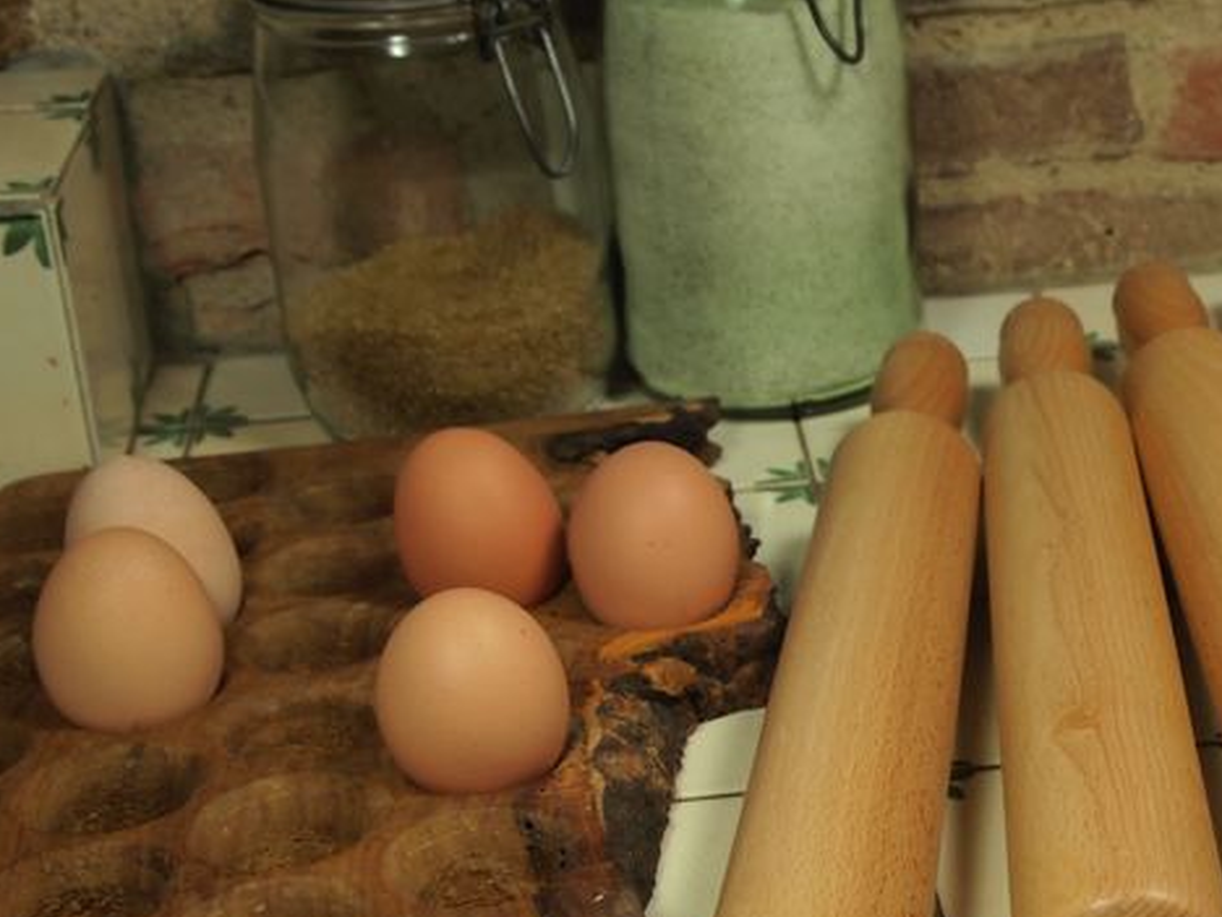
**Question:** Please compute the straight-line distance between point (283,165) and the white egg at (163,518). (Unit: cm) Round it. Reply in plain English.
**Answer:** Measured in 3D, the distance from point (283,165) to the white egg at (163,518) is 19 cm.

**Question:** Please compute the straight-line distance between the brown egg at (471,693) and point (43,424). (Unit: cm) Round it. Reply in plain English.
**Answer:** Measured in 3D, the distance from the brown egg at (471,693) to point (43,424) is 29 cm.

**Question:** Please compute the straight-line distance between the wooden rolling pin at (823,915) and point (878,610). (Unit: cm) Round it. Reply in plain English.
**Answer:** Measured in 3D, the distance from the wooden rolling pin at (823,915) to point (878,610) is 13 cm.

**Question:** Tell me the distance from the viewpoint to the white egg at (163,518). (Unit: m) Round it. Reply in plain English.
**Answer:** The depth of the white egg at (163,518) is 0.92 m.

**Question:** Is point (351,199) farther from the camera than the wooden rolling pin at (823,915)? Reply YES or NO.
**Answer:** YES

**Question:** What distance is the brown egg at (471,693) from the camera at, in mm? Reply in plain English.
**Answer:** The distance between the lens and the brown egg at (471,693) is 842 mm.

